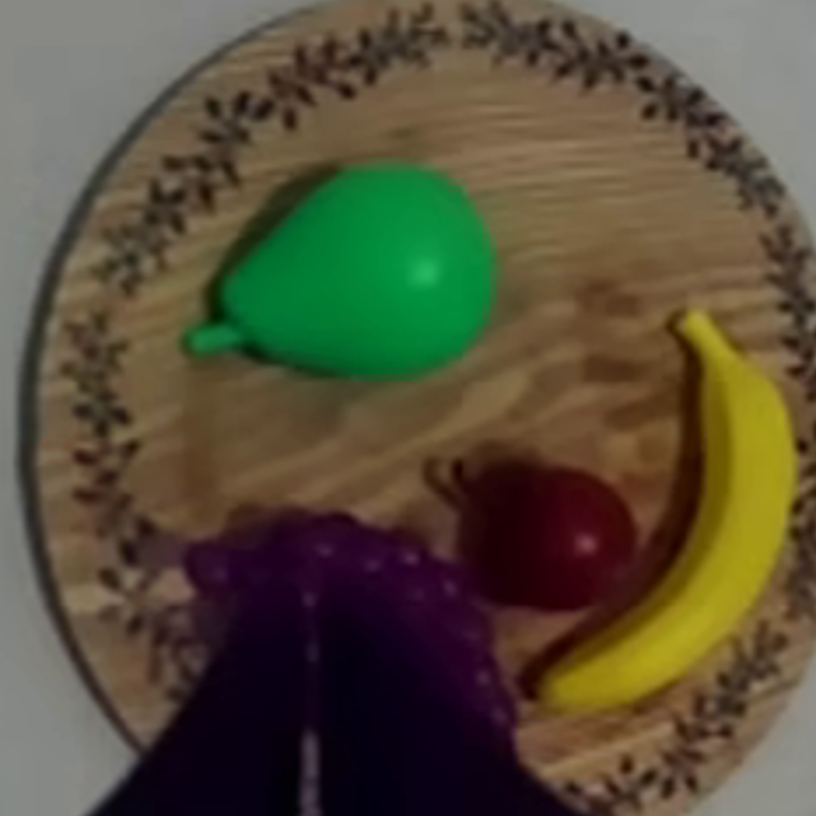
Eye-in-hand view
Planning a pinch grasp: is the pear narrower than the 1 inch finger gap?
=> no
